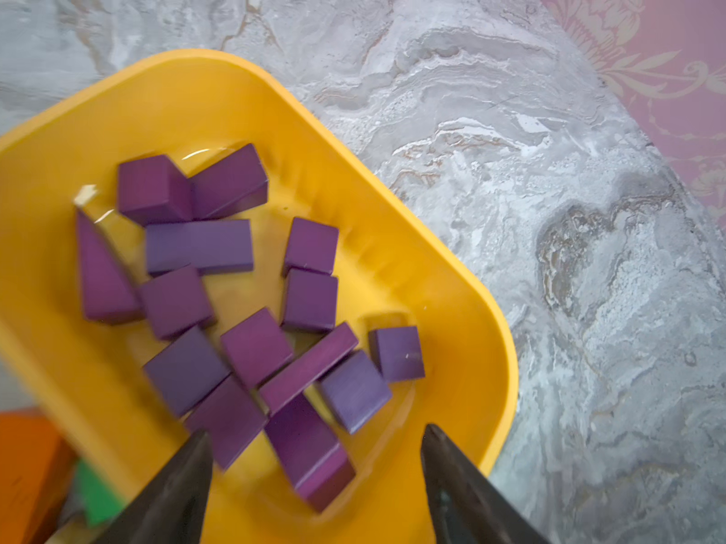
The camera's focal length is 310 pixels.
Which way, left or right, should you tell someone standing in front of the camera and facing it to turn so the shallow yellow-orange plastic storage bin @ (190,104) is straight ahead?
Right

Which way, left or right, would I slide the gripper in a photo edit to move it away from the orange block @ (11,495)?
Right

